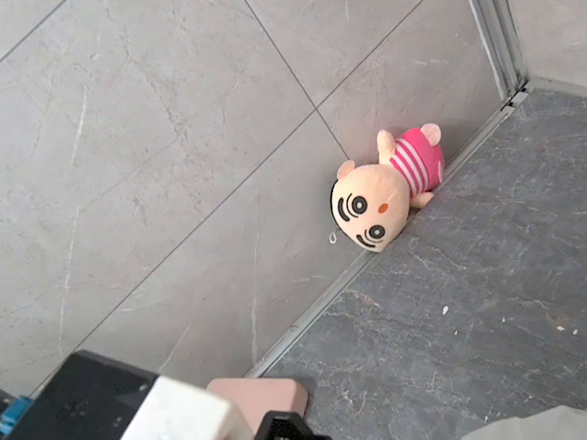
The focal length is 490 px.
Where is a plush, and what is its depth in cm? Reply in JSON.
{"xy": [376, 191], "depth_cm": 64.4}
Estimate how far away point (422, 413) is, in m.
0.51
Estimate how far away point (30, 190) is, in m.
0.52
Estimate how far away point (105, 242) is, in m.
0.58
